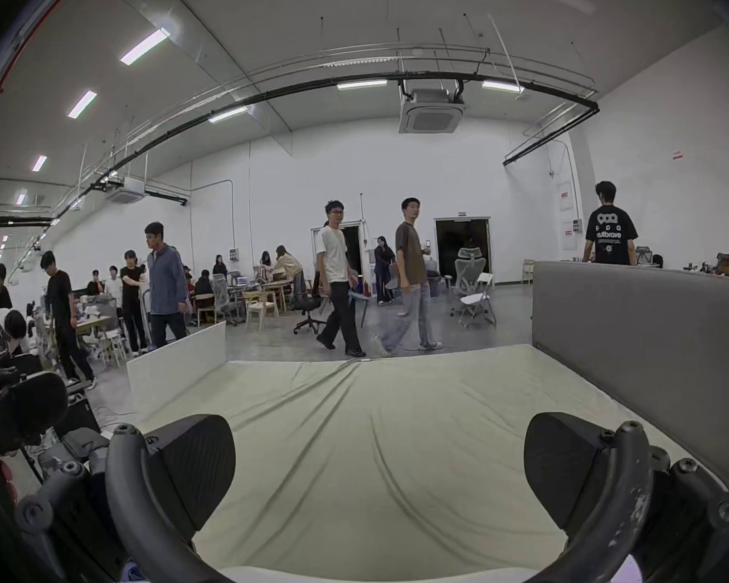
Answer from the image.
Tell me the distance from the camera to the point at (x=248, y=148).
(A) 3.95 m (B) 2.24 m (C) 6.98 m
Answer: C
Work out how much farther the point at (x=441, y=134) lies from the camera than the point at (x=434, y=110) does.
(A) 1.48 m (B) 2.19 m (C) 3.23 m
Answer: C
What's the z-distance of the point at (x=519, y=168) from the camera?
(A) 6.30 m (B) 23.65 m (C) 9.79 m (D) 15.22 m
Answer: A
